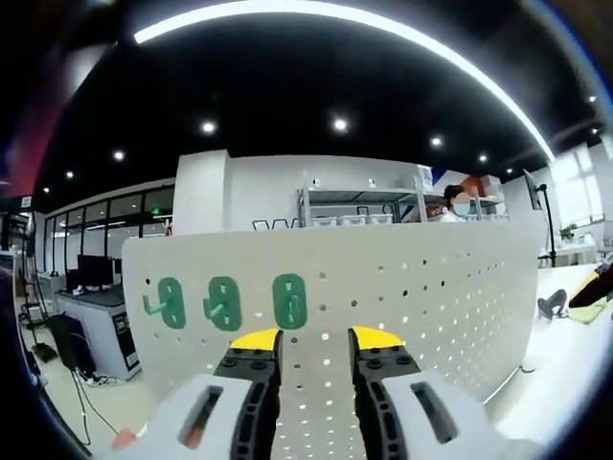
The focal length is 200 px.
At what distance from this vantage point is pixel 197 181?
2.22 m

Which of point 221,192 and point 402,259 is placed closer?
point 402,259

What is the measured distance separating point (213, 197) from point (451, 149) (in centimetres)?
398.1

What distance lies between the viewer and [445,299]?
17.4 cm

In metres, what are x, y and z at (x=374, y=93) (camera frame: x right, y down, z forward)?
(0.747, -1.692, 1.924)

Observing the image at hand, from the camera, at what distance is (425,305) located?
6.66 inches

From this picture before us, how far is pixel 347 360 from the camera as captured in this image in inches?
5.97

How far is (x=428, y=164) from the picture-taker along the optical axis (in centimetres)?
328.9

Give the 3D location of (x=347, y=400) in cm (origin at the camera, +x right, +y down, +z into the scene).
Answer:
(3.4, 16.2, 14.6)

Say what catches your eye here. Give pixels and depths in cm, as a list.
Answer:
- white perforated pegboard panel (431, 287): 17.2 cm

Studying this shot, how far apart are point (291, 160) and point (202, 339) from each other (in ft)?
9.37

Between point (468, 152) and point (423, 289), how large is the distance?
437.3 cm

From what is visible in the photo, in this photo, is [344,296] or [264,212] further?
[264,212]

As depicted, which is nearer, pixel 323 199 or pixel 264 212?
pixel 323 199

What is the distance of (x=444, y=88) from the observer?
1646 millimetres

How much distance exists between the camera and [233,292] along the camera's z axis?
0.473ft

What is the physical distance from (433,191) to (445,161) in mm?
1418

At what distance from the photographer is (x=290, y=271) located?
0.503 ft
